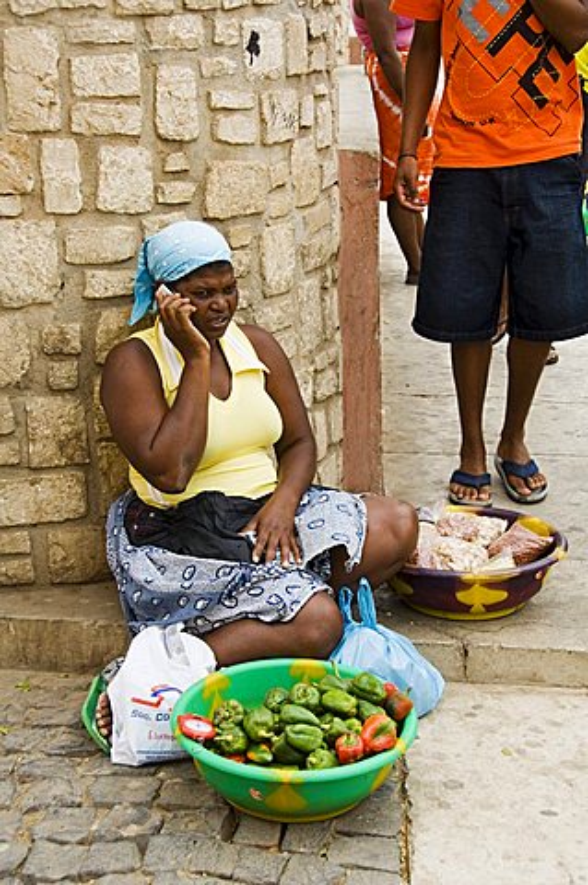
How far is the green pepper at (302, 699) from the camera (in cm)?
328.4
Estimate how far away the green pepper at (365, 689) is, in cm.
332.6
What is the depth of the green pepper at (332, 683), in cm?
336.5
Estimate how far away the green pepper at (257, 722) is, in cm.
318.6
